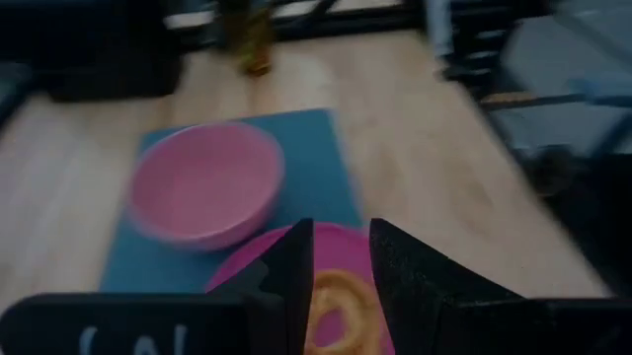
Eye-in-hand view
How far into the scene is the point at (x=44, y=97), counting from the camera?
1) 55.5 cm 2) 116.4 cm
1)
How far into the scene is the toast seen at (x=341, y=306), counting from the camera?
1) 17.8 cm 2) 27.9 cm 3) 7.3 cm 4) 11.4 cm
2)
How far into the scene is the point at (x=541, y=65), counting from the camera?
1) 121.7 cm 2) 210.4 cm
2)
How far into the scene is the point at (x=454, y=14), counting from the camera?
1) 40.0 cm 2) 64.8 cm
2)
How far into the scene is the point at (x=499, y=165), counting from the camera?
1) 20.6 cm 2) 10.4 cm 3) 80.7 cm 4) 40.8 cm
4)
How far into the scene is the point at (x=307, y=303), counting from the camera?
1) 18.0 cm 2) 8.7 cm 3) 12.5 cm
2)
